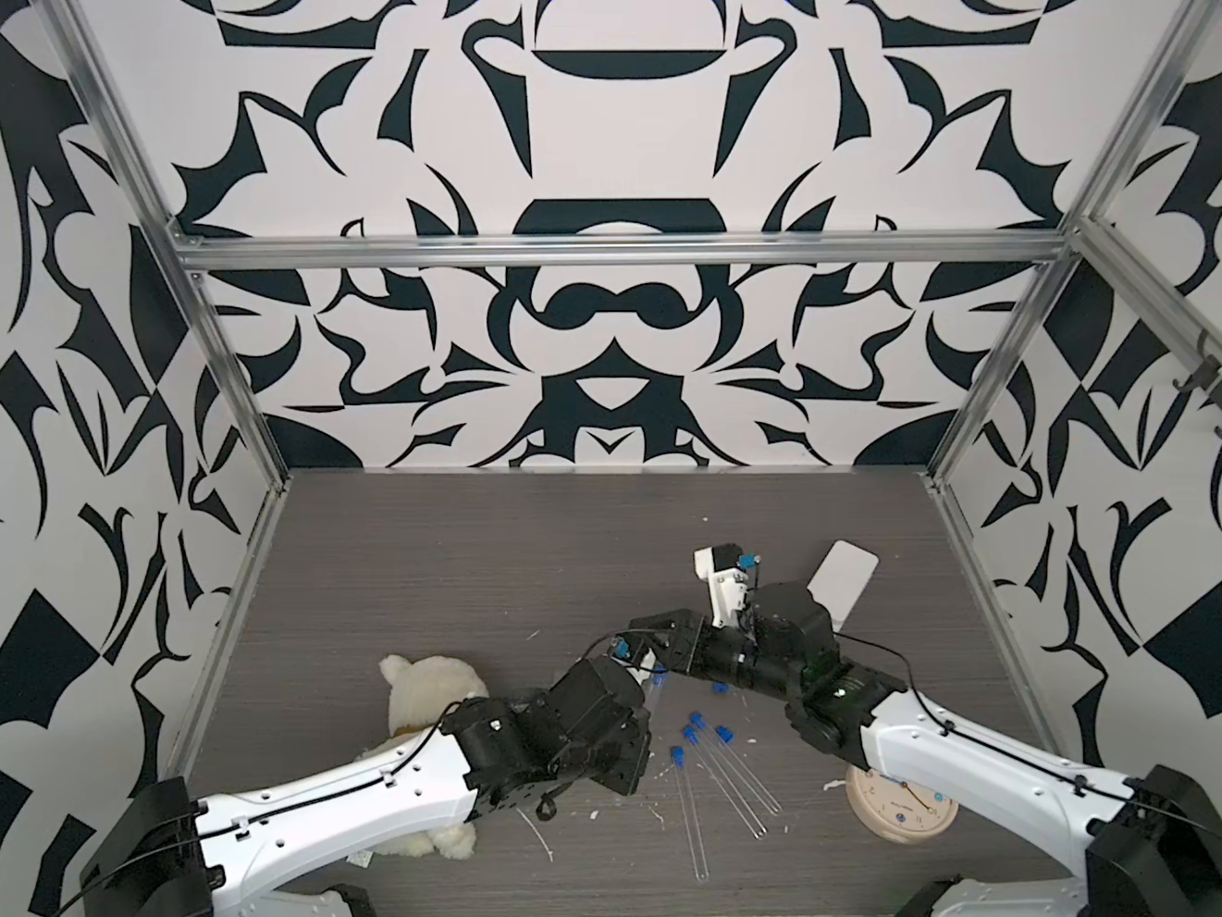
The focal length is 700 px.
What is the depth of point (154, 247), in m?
0.919
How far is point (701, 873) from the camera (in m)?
0.813
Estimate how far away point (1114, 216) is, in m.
0.889
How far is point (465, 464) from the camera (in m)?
1.267
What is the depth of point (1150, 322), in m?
0.793
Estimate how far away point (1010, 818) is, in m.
0.503
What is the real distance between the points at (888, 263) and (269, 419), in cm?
99.5
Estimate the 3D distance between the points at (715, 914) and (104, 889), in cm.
60.6
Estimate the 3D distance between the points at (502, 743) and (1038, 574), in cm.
88.3
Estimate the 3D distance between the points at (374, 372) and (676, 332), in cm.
48.2
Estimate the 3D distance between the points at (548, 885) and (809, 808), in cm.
33.4
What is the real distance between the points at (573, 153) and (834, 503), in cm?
73.5
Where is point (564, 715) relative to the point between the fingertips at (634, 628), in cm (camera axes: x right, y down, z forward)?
-7.4, 4.3, -22.6
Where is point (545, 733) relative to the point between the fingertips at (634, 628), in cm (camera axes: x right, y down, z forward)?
-9.0, 5.9, -21.9
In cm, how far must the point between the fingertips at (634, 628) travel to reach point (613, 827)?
25.6
